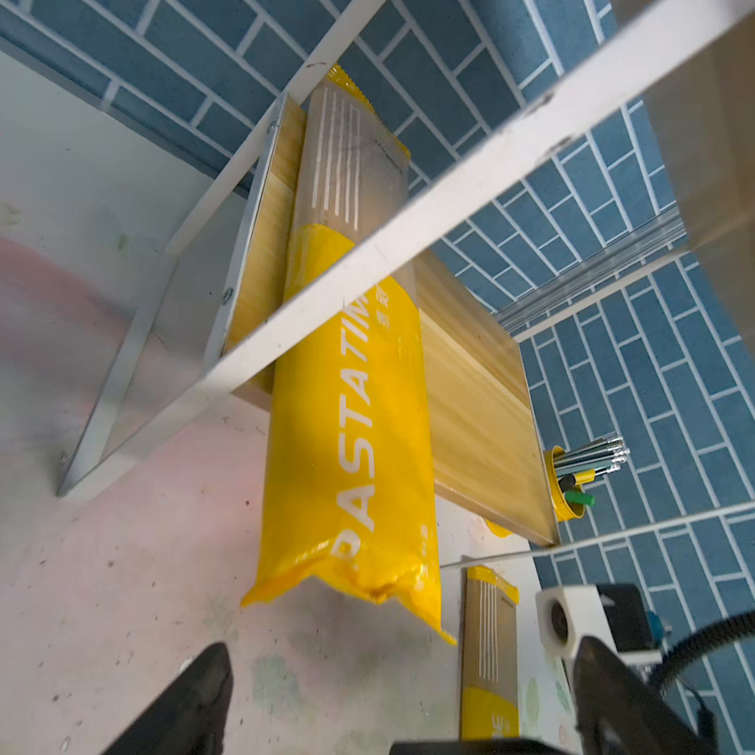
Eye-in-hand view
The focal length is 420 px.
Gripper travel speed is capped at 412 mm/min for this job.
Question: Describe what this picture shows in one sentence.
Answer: A yellow PASTATIME packet rests on a wooden shelf board in a white frame, with a blue tiled wall behind, a cup of pens and another similar packet nearby.

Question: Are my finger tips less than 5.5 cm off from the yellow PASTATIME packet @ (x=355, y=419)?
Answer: No

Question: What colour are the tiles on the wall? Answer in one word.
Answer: Blue

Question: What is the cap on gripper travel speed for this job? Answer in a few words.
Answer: 412 mm/min

